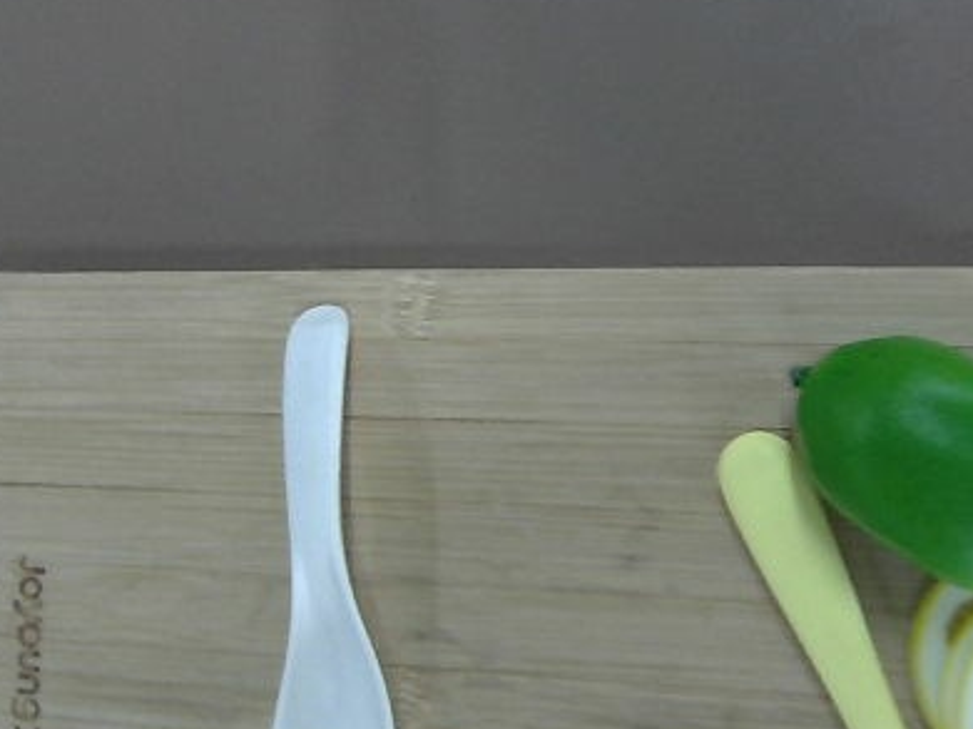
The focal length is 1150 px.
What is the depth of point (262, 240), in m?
0.35
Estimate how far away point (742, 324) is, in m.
0.31
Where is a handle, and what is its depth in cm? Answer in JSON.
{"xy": [765, 481], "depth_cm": 29.3}
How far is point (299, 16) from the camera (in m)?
0.36
